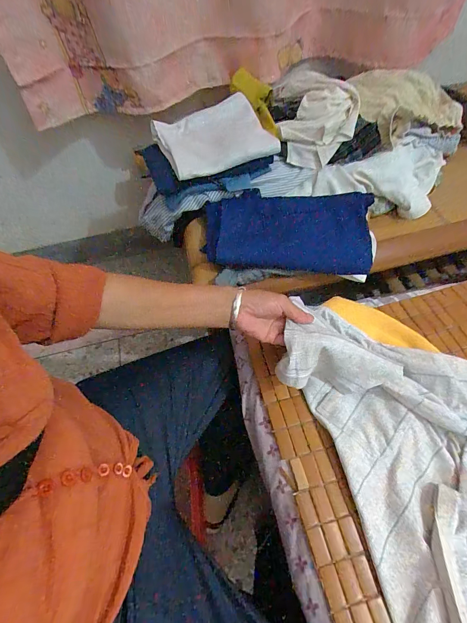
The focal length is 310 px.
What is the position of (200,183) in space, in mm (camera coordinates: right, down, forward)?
(-67, -259, 635)

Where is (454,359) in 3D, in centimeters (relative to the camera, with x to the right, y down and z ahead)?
(34.2, 7.4, 48.5)

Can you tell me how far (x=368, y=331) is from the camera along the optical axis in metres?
0.533

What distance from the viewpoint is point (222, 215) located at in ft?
2.239

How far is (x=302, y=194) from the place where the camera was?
0.702 metres

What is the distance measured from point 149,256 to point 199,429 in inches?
18.05

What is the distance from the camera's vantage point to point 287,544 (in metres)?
0.415

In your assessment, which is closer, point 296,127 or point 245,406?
point 245,406

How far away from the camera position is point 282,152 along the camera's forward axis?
26.60 inches

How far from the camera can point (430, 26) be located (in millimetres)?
878

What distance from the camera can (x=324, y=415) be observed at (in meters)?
0.460

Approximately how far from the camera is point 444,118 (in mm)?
757

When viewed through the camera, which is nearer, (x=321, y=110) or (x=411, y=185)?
(x=321, y=110)

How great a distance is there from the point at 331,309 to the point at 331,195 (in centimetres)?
28.3

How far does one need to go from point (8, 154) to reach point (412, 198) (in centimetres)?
103.9

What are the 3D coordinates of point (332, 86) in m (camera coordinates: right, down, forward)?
(0.218, -0.493, 0.687)

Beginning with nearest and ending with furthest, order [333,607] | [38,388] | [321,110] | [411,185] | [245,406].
[38,388]
[333,607]
[245,406]
[321,110]
[411,185]

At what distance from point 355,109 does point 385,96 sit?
0.132m

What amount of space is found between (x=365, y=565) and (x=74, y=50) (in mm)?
1054

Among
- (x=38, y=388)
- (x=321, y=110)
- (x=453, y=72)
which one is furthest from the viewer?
(x=453, y=72)

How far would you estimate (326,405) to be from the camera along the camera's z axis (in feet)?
1.539

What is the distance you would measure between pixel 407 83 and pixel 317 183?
1.045ft

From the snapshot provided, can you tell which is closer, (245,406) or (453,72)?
(245,406)
